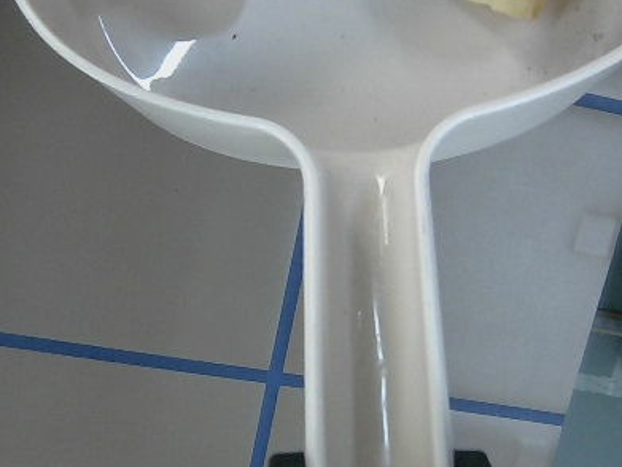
Depth comparison of the point at 213,304 and the dustpan at 358,42: the farther is the point at 213,304.
Relative to the camera, the point at 428,380 sits at a depth of 0.147 metres.
Looking through the camera, the point at 565,30 is about 0.235 metres away.
In camera coordinates, the point at 312,389 has a depth of 0.147 metres.
